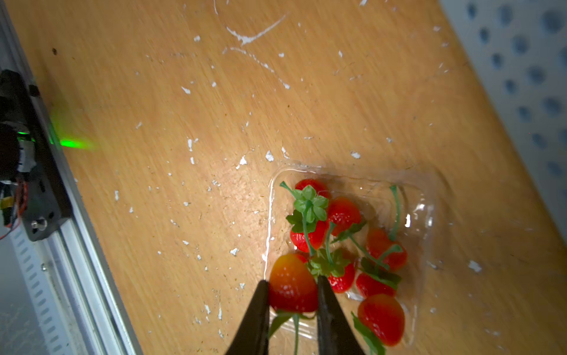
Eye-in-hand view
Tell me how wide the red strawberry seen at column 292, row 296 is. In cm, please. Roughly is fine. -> Looks like 2 cm.
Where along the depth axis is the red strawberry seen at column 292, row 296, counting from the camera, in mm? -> The red strawberry seen at column 292, row 296 sits about 81 mm away.
